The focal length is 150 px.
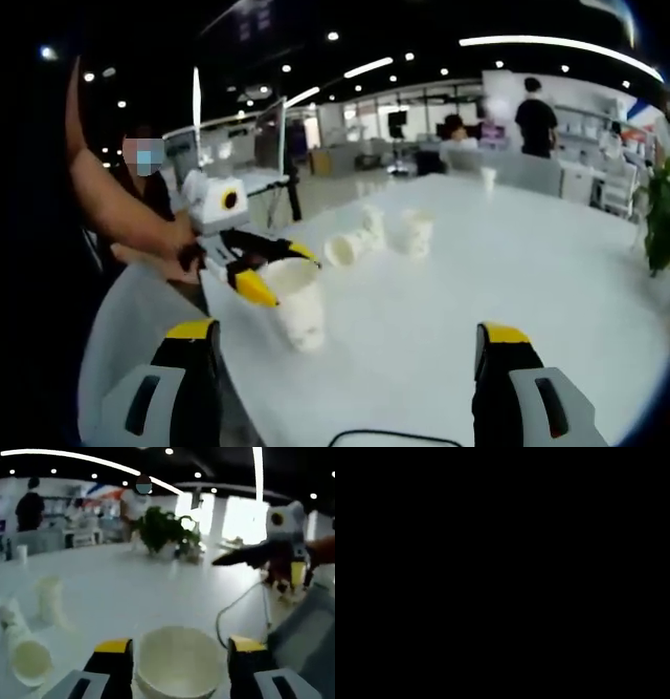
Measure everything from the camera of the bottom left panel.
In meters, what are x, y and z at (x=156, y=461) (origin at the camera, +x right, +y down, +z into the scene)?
(-0.351, -3.083, 3.285)

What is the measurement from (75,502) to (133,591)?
485.9 cm

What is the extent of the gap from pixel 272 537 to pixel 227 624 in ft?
0.715

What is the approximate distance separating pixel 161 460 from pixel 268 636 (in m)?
4.384

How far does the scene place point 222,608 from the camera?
0.396 meters

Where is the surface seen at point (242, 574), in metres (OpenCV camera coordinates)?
(0.428, 0.007, 0.783)

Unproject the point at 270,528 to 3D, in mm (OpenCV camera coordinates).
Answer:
(186, -82, 215)

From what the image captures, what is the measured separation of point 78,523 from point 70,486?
2536 mm

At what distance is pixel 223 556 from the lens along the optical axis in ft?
0.868

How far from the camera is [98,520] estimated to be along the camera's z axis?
9.037 feet

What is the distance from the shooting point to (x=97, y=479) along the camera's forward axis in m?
4.174

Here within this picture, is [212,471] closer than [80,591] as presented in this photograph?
No

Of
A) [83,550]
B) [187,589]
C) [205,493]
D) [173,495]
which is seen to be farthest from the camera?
[173,495]

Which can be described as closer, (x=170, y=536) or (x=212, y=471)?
(x=170, y=536)

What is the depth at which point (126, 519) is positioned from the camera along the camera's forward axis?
1436mm

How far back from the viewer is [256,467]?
197.1 cm

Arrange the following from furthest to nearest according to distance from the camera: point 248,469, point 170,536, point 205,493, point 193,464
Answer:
point 205,493, point 193,464, point 248,469, point 170,536

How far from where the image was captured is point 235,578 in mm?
686

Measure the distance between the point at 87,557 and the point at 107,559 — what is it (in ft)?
0.390

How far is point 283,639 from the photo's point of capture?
0.759 feet

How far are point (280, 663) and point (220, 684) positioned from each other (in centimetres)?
15.4

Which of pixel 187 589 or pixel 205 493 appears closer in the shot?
pixel 187 589

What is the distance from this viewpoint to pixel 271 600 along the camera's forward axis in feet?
1.546
